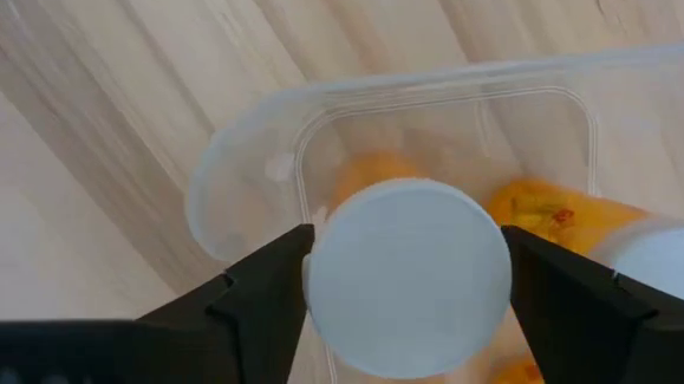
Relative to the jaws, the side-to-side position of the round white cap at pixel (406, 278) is 3 millimeters left.
